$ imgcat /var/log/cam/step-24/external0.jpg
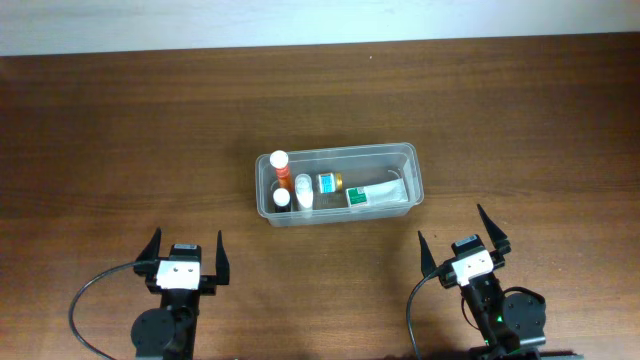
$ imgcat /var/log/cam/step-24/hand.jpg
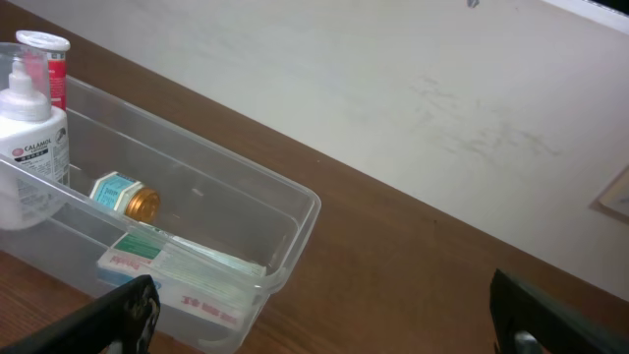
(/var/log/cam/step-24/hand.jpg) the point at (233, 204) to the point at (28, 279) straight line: 16.4 cm
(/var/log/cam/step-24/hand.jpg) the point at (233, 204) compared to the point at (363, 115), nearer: the point at (233, 204)
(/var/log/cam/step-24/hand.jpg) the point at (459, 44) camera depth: 50.4 cm
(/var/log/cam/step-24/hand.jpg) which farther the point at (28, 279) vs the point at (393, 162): the point at (393, 162)
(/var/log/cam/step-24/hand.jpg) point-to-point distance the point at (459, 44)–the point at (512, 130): 16.8 cm
